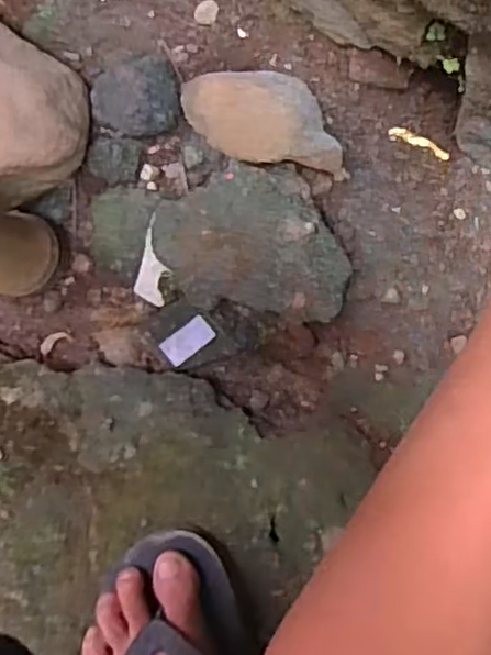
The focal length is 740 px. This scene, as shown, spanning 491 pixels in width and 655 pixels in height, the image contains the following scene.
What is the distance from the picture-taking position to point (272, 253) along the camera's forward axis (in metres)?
0.590

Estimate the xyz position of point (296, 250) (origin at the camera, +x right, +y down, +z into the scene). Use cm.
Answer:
(4.0, -6.2, 58.1)

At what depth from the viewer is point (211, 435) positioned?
2.018 feet

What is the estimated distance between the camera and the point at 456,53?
498mm

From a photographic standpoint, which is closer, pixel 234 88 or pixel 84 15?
pixel 234 88

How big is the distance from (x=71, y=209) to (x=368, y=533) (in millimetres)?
447

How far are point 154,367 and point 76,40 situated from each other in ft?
0.958

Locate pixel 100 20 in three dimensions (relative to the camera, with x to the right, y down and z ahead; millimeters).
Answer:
(-128, -271, 645)

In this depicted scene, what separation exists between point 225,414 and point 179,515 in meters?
0.081

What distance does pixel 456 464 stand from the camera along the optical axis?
0.941 feet

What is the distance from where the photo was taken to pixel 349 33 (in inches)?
22.31

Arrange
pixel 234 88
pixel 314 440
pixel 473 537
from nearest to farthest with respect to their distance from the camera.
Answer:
1. pixel 473 537
2. pixel 234 88
3. pixel 314 440

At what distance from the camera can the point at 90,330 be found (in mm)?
680

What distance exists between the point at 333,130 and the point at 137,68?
167 mm

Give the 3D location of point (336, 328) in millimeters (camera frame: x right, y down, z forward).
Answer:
(77, -1, 622)

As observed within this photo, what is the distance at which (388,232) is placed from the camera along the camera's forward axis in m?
0.597

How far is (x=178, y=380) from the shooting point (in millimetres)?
621

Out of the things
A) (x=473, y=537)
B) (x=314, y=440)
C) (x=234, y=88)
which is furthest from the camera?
(x=314, y=440)

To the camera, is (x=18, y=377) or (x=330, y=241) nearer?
(x=330, y=241)

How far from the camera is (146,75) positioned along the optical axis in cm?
59.6

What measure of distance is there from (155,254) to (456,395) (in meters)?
0.381

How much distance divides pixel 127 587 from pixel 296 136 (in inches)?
13.63

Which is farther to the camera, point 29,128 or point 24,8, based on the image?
point 24,8
